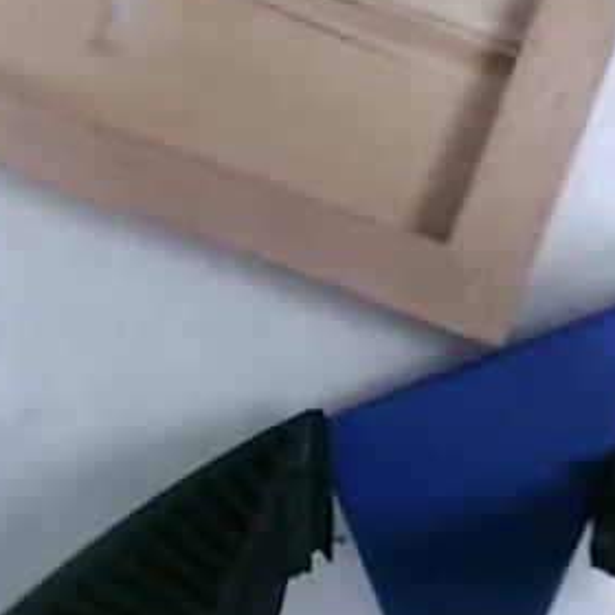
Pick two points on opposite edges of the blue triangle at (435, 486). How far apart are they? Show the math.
Real size: about 3.1 cm
Edges: (331, 440), (576, 548)
Apparent size = sqrt((576 - 331)^2 + (548 - 440)^2) = 268 px
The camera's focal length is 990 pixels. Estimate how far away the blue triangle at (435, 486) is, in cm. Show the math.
Distance = focal length * real size / apparent size = 990 * 3.1 / 268 = 11.5 cm
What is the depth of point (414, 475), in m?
0.115
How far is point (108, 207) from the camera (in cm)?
12.2
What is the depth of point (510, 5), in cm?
11.5
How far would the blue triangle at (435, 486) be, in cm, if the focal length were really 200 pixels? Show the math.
Distance = focal length * real size / apparent size = 200 * 3.1 / 268 = 2.3 cm
